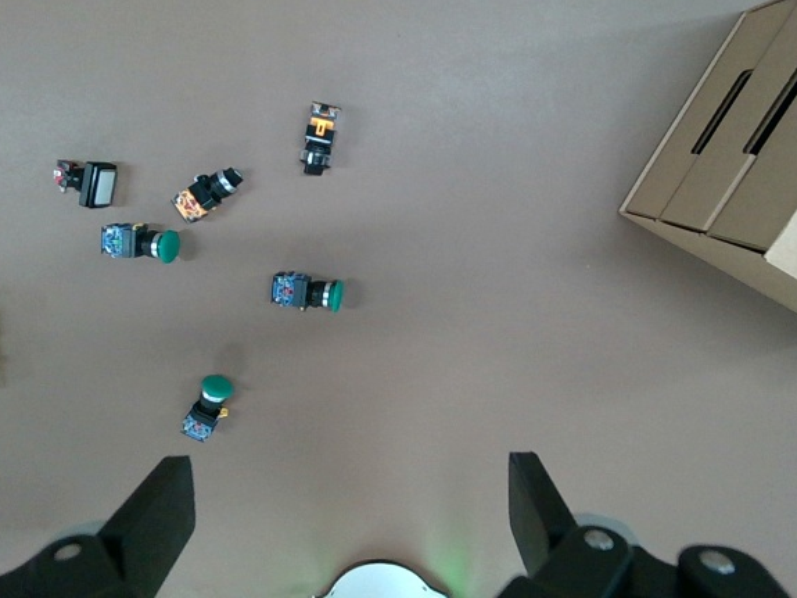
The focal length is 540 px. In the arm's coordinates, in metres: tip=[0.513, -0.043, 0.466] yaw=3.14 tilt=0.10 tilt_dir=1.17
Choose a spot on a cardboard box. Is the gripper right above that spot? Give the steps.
Cardboard box: at (746, 208)
Where the gripper would land: (389, 234)
Error right in the image ≈ 0.281 m
Error up in the image ≈ 0.048 m
Image right, in the arm's axes = (cos(yaw), sin(yaw)) = (cos(3.14), sin(3.14)) = (-1.000, 0.002)
Image up, in the arm's axes = (-sin(yaw), cos(yaw)) = (-0.002, -1.000)
Move = error right · image right + error up · image up = 0.281 · (-1.000, 0.002) + 0.048 · (-0.002, -1.000) = (-0.281, -0.047) m
New position = tip + move = (0.513, -0.043) + (-0.281, -0.047) = (0.232, -0.090) m
Length of the move = √((-0.281)² + (-0.047)²) = 0.285 m
Lined up (within 0.02 m)? 0.285 ≥ 0.02, so no
